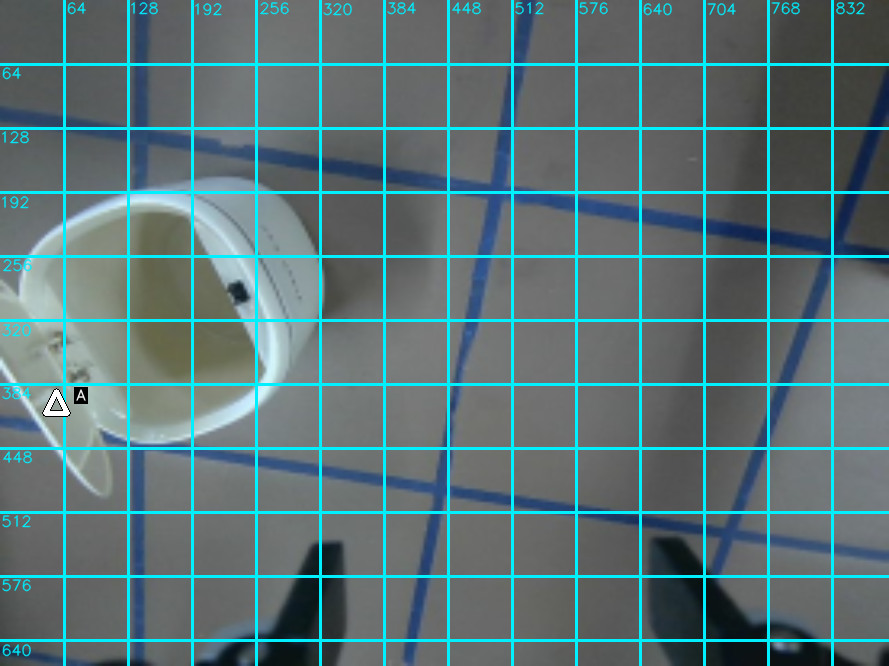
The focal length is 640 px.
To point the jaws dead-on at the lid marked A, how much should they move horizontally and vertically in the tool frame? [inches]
left: 8.2 inches, up: 0.3 inches
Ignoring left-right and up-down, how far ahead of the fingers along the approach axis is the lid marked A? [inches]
6.4 inches
